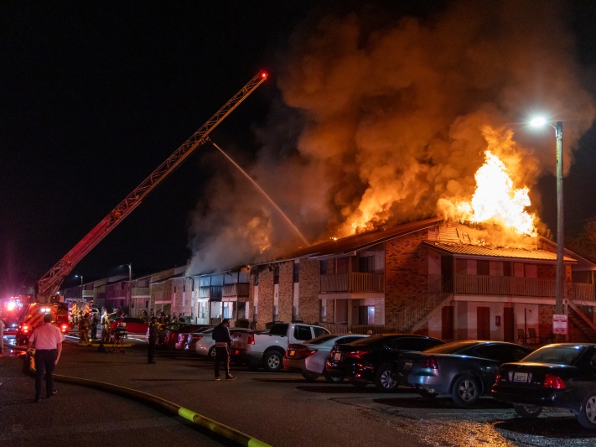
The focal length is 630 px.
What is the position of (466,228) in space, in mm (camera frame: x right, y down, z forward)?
(8494, 255, 31644)

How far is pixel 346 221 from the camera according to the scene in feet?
128

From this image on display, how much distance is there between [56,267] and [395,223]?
59.6 feet

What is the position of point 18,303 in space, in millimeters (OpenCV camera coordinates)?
(-13829, 3948, 31574)

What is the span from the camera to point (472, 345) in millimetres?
12338

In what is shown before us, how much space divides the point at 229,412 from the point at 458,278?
794 inches

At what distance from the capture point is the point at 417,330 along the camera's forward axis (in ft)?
91.1

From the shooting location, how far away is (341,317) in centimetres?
3237

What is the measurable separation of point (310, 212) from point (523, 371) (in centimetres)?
3143

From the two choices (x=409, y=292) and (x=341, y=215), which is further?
(x=341, y=215)

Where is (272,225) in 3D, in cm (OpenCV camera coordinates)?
(-171, 12, 4320)

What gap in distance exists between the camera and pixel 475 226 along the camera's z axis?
104ft

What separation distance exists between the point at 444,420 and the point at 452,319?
2070cm

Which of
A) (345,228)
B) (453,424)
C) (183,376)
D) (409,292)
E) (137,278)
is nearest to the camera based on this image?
(453,424)

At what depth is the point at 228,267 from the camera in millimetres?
43922

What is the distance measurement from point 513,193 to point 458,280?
6.11 meters

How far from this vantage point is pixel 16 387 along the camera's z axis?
12736 mm

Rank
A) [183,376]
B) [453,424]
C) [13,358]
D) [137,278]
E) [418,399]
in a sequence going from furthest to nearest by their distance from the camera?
1. [137,278]
2. [13,358]
3. [183,376]
4. [418,399]
5. [453,424]

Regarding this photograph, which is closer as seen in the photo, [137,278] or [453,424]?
[453,424]

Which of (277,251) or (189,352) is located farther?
(277,251)

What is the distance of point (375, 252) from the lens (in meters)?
30.5

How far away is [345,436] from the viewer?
327 inches

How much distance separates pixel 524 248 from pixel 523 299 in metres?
3.36
